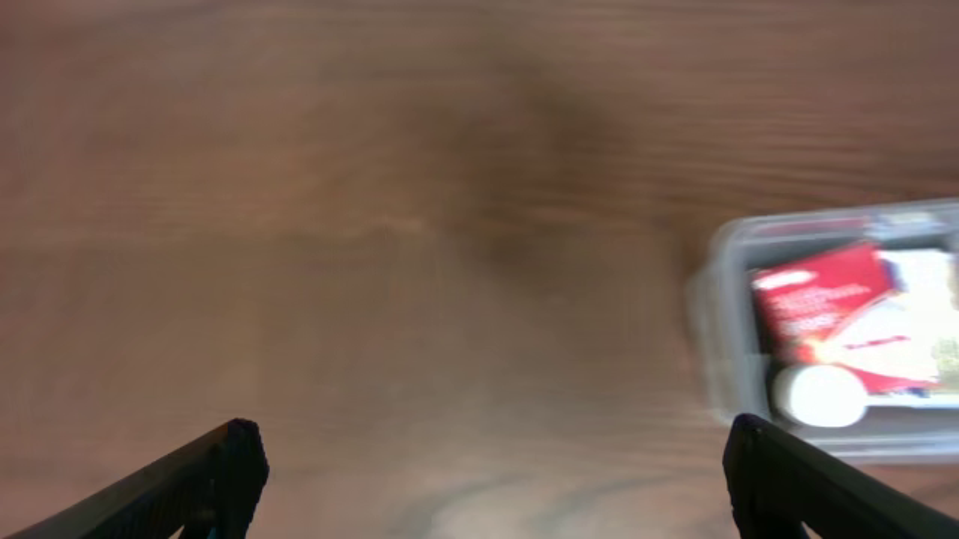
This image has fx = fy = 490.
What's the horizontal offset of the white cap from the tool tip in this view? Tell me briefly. From here, 22.1 centimetres right.
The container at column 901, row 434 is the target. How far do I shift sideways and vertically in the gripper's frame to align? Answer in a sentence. It's 28.7 centimetres right and 17.4 centimetres down.
